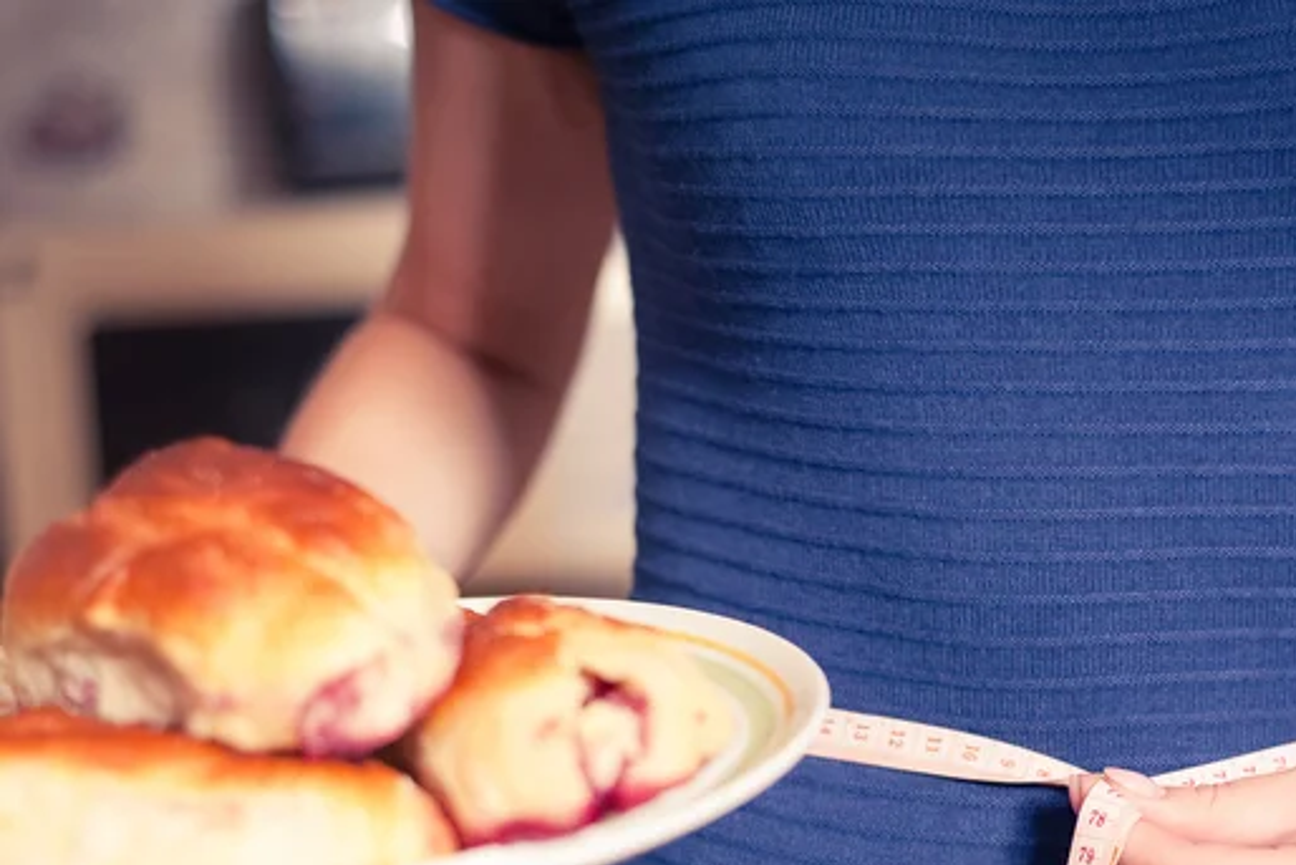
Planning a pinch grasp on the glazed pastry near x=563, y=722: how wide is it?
The glazed pastry near x=563, y=722: about 2.8 in.

